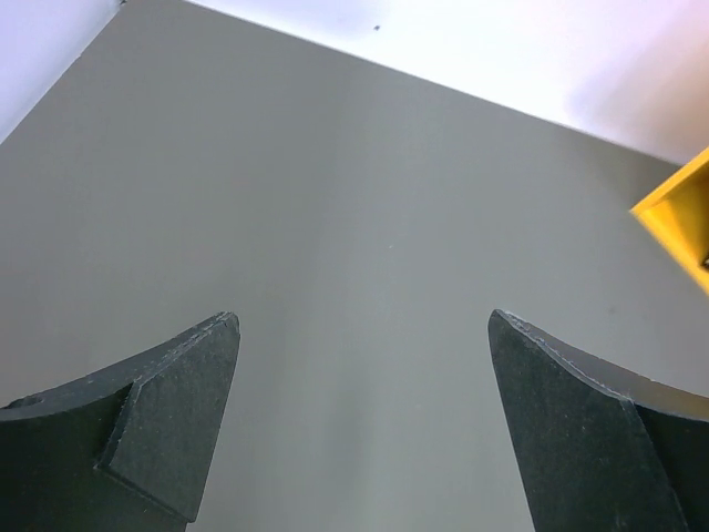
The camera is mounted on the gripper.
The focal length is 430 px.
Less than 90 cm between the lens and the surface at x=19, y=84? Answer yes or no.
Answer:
Yes
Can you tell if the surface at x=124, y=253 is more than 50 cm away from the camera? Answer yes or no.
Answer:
No
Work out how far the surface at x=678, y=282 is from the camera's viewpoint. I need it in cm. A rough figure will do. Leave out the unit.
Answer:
54
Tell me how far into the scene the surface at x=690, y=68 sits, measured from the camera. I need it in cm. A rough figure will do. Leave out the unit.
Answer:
60
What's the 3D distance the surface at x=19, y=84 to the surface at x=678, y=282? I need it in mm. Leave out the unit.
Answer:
784
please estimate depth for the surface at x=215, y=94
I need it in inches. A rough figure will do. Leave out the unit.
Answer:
20
